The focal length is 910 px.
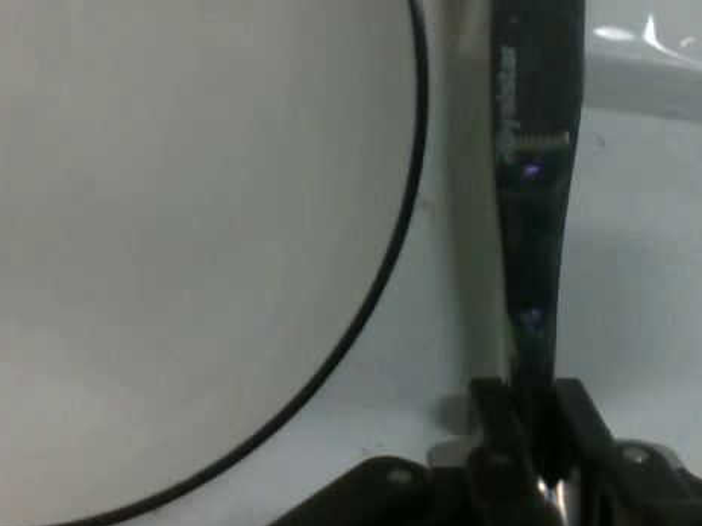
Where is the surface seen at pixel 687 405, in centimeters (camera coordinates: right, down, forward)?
(7.6, 3.2, 20.5)

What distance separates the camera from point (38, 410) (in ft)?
0.671

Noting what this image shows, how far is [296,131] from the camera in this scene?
0.656 ft

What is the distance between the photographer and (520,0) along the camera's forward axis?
0.524 feet

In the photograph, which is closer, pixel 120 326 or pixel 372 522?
pixel 372 522

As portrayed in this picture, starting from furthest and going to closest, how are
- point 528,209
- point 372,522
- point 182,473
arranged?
point 182,473 → point 528,209 → point 372,522

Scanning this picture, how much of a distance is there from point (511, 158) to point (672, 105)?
55 millimetres

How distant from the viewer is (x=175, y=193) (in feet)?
0.667

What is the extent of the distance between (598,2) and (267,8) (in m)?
0.069

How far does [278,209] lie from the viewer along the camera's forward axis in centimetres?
20.1

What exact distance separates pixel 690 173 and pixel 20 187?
147 mm

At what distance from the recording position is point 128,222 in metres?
0.204

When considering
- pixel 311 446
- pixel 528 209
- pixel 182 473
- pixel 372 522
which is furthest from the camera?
pixel 311 446

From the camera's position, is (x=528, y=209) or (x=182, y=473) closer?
(x=528, y=209)

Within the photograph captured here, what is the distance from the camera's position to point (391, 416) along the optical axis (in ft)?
0.679

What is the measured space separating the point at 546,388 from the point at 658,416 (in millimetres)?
49

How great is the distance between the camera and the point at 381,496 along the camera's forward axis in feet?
0.418

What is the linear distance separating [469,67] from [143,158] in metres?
0.074

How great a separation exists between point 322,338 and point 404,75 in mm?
57

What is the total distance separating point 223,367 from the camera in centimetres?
20.2

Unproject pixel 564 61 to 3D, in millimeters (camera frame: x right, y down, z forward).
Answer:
(38, -36, 161)

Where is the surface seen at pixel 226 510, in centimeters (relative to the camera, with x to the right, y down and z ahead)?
(-2.8, 5.6, 20.9)

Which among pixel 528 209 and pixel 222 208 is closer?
pixel 528 209
